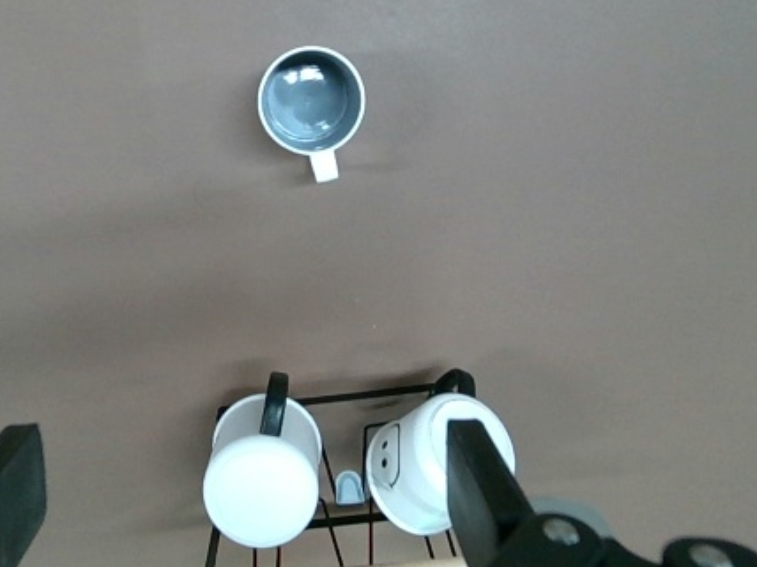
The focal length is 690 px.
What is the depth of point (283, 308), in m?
0.639
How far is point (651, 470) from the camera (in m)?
0.660
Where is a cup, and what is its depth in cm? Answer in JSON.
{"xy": [260, 477], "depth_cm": 50.6}
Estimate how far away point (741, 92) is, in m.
0.606
